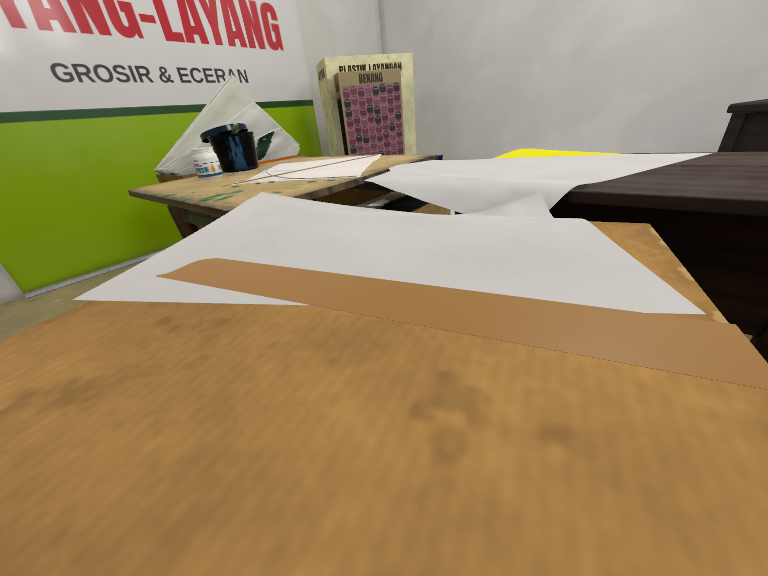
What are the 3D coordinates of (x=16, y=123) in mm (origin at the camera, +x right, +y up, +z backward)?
(-1365, 611, -1154)

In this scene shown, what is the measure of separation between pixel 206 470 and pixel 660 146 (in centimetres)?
241.1

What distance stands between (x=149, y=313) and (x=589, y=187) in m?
0.531

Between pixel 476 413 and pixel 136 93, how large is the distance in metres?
1.939

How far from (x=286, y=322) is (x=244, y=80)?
2.048 meters

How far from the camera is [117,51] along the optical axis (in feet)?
4.311

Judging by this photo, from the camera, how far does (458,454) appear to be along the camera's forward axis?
117 millimetres

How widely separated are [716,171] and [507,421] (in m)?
0.578

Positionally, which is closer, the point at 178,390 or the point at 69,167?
the point at 178,390

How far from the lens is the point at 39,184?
4.050 ft

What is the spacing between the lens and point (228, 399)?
15.2 cm

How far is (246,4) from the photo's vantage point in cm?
164.8

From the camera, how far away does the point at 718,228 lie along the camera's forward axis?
581 mm

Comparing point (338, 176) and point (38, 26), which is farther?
point (38, 26)

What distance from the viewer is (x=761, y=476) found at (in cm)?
10.1

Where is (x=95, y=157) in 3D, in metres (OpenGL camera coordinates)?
(-1.245, 0.563, -1.341)

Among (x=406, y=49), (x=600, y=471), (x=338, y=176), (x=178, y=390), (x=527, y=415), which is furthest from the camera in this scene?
(x=406, y=49)

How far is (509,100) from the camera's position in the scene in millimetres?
2066

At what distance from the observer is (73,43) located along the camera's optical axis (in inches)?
47.94

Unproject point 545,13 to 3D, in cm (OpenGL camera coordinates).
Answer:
(92.2, 156.7, -177.4)

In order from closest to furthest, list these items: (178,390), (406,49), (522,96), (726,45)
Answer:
(178,390), (726,45), (522,96), (406,49)

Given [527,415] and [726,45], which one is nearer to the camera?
[527,415]

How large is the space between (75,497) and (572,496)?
178mm
